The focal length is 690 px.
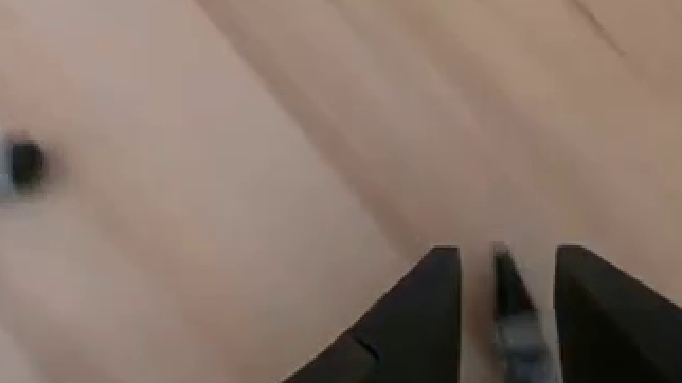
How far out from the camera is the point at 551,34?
0.120m

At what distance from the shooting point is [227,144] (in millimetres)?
120

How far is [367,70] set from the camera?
12.0 centimetres

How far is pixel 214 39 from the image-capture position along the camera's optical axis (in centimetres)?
12.2

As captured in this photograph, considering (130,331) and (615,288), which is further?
(130,331)

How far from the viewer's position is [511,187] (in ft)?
0.385

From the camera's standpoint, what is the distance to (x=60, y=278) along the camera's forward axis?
0.387ft

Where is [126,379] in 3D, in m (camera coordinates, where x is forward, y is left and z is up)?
(0.116, 0.033, -0.029)

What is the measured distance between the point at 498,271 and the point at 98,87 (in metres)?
0.074

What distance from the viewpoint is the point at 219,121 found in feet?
0.394

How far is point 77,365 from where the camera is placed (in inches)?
4.59

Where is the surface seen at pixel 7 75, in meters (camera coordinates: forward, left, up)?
(0.122, 0.054, 0.020)

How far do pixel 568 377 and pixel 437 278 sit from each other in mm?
26

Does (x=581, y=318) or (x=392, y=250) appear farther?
(x=392, y=250)

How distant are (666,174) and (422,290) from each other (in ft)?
0.194

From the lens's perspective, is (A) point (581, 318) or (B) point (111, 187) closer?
(A) point (581, 318)

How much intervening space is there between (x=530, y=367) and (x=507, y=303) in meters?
0.011

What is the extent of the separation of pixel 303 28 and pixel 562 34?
0.047 metres

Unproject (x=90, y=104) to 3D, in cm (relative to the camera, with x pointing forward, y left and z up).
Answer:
(12.1, 4.1, 1.5)

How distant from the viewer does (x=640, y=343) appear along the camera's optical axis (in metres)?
0.069

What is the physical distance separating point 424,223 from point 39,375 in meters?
0.065
